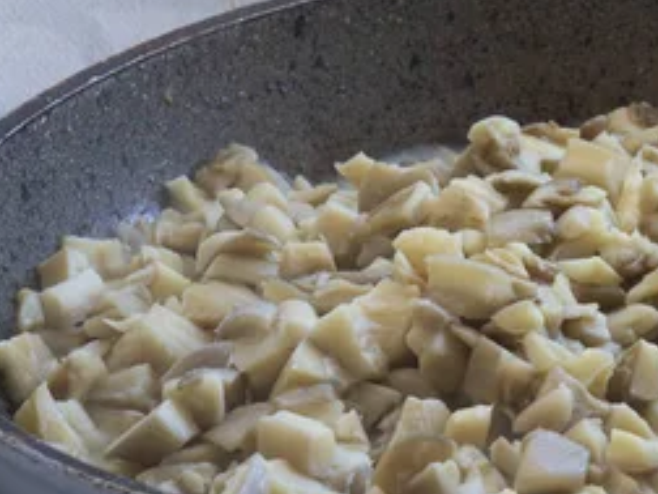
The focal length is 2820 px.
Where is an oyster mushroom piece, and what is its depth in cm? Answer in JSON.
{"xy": [473, 286], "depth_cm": 50.6}
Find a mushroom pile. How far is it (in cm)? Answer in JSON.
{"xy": [625, 333], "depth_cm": 52.2}
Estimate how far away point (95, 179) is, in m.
0.53
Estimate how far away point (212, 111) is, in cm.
55.3
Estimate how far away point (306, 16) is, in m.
0.57
